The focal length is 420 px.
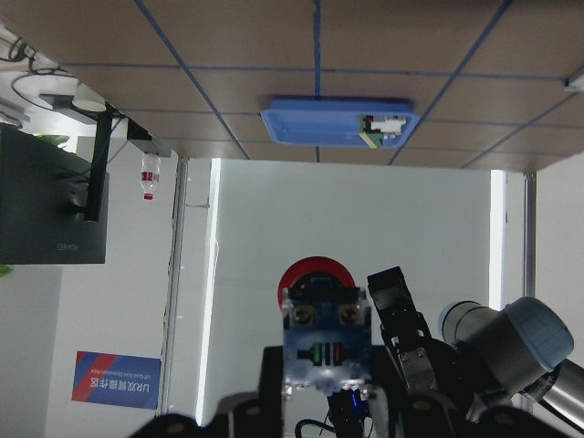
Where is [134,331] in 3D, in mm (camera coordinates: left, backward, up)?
(984, -2621, -696)

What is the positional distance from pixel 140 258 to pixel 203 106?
76.33 inches

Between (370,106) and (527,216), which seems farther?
(527,216)

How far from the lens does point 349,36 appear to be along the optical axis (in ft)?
2.053

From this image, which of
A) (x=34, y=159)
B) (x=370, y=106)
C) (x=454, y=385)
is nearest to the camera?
(x=454, y=385)

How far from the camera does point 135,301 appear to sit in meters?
2.641

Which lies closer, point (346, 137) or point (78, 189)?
point (346, 137)

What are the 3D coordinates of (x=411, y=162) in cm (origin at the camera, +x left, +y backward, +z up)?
(-37.6, -136.3, 18.1)

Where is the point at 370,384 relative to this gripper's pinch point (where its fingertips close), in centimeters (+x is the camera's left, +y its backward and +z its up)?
(-1.4, 1.8, 0.2)

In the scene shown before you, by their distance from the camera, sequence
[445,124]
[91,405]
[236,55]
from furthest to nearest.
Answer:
[91,405] > [445,124] > [236,55]

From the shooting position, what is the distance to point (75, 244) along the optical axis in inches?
49.11

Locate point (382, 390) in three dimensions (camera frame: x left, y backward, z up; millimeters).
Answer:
(-27, -130, -52)

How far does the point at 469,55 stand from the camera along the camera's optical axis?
657 mm

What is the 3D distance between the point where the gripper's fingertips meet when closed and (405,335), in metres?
0.168

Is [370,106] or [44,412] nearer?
[370,106]

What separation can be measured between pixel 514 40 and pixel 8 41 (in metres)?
0.884

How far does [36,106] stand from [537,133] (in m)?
1.371

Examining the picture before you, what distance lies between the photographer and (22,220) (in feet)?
3.344

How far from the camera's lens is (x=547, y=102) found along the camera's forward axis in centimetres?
81.7

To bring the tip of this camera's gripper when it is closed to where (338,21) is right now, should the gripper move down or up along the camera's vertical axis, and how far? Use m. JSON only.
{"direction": "up", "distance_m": 0.332}

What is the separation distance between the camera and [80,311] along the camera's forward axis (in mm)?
2654

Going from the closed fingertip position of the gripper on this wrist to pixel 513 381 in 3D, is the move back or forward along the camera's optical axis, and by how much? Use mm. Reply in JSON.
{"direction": "forward", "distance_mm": 270}

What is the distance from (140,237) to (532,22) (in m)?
2.512

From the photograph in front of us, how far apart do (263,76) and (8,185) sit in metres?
0.655

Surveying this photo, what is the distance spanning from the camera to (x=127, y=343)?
2616 millimetres

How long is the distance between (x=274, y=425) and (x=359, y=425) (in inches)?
11.29

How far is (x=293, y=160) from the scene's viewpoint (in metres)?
1.427
